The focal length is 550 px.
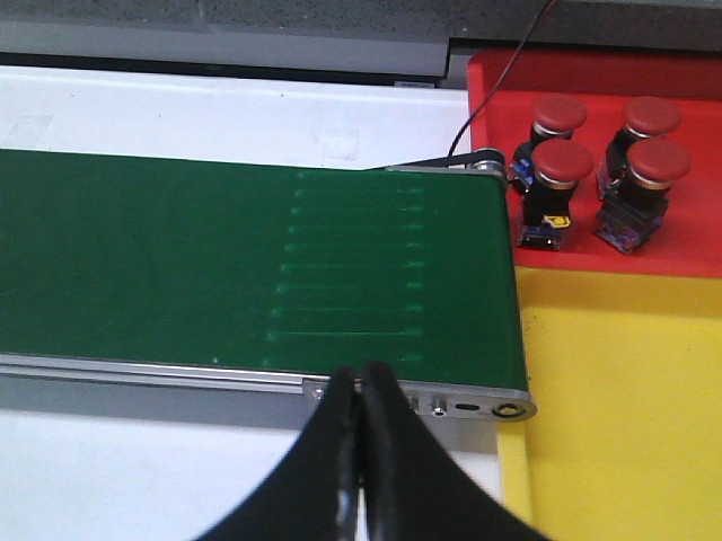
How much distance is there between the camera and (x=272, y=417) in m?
0.332

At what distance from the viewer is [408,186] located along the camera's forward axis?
1.151 feet

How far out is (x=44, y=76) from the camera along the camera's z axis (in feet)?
1.805

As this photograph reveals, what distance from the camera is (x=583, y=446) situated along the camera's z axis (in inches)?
12.43

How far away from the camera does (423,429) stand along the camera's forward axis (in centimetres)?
8.6

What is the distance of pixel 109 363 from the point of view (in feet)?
0.909

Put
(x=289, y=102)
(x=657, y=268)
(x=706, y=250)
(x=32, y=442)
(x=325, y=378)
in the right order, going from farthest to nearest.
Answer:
(x=289, y=102)
(x=706, y=250)
(x=657, y=268)
(x=32, y=442)
(x=325, y=378)

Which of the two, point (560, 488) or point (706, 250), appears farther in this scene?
point (706, 250)

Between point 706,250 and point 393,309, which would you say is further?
point 706,250

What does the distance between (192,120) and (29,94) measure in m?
0.166

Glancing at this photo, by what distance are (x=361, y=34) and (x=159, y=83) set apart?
202 millimetres

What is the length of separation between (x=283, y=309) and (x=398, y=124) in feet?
0.871

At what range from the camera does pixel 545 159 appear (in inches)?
13.90

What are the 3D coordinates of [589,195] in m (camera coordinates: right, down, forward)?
(0.182, -0.049, 0.438)

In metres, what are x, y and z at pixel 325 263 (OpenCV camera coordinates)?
(-0.018, 0.003, 0.314)

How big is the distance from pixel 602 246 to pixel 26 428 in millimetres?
394

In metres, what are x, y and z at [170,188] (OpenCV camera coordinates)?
(-0.117, -0.043, 0.349)

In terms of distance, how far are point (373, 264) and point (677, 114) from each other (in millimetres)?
241

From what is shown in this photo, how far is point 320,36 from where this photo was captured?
1.662 ft

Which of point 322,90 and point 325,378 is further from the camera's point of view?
point 322,90

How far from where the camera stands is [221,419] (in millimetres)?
330

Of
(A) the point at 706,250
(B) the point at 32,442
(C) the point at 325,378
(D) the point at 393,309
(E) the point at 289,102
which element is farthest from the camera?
(E) the point at 289,102

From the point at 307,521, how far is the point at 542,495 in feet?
0.910
